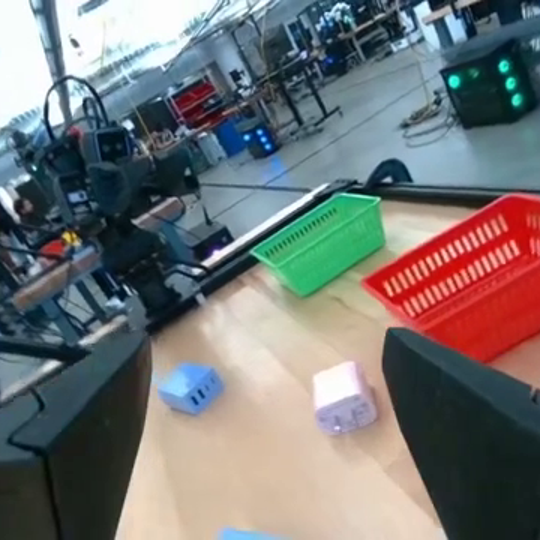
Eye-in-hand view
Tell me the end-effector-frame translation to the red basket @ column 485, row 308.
Move the gripper 15.8 centimeters to the right, 8.2 centimeters down and 19.3 centimeters forward.
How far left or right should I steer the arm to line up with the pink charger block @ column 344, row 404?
Something like 7.3 centimeters to the right.
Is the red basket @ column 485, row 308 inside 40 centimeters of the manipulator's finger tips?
yes
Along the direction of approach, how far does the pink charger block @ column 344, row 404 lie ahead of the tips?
19.7 centimeters or so.
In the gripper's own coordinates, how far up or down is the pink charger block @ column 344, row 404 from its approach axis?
The gripper should go 16.0 centimeters down.
